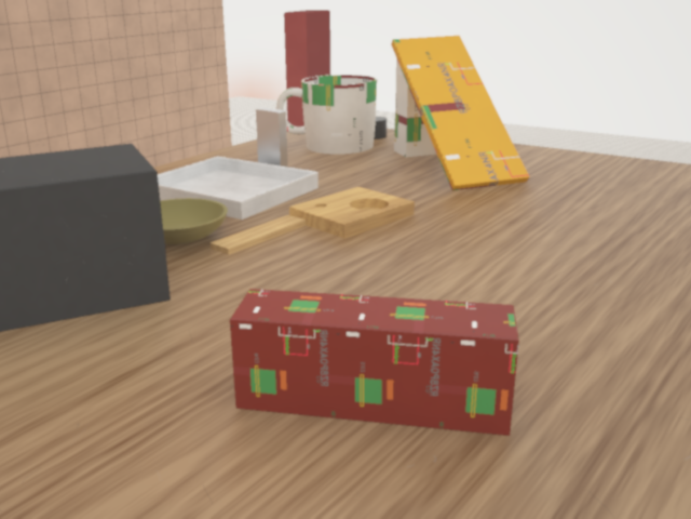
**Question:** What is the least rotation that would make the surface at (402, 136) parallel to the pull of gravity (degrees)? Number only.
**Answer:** 0

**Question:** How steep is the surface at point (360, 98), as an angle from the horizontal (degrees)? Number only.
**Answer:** 88

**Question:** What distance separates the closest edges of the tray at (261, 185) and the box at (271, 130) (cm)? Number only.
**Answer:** 0.9

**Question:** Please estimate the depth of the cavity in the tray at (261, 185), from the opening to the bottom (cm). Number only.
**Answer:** 1.5

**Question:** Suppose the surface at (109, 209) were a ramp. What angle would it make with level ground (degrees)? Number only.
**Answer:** 90

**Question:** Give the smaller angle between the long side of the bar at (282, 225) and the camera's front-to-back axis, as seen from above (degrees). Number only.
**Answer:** 40

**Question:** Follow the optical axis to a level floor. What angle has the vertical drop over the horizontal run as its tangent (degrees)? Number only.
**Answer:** 22

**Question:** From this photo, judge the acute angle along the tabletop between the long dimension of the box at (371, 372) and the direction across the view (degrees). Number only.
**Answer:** 8

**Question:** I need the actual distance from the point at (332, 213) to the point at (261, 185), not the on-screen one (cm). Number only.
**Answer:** 15.1

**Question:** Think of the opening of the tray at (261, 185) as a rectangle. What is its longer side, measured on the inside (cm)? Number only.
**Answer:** 13.5

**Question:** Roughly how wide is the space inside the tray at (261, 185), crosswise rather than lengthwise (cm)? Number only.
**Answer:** 11.6

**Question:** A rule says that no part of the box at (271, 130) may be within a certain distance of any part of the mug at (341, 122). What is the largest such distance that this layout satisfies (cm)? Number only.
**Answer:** 10.1

